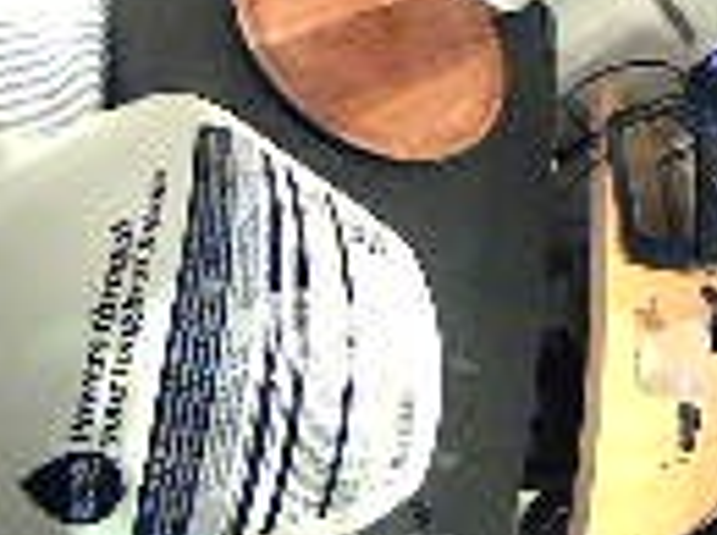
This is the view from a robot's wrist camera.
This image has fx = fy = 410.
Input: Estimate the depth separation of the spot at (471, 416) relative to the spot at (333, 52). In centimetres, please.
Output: 6.1 cm
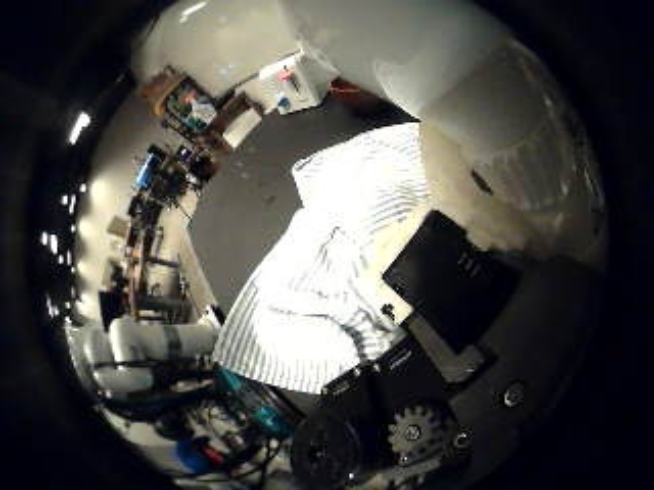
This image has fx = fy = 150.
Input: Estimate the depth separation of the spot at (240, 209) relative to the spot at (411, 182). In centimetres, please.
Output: 14.2 cm
